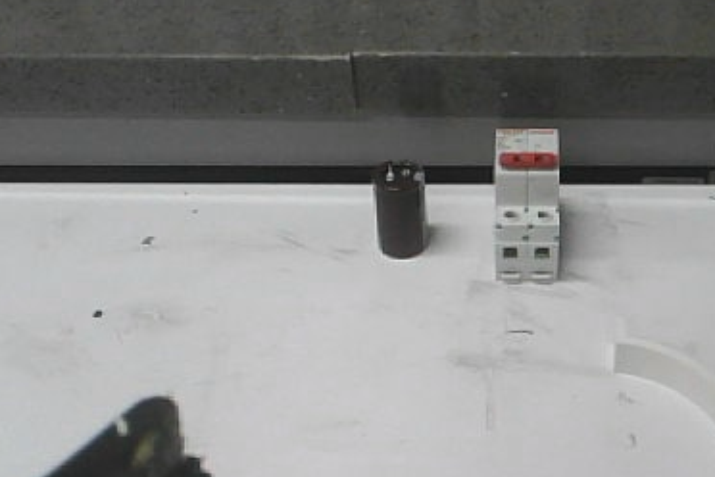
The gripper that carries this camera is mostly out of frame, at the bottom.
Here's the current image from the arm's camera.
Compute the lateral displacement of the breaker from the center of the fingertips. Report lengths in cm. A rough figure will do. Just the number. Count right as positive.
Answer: 3
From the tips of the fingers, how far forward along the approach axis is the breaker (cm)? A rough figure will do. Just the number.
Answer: 39
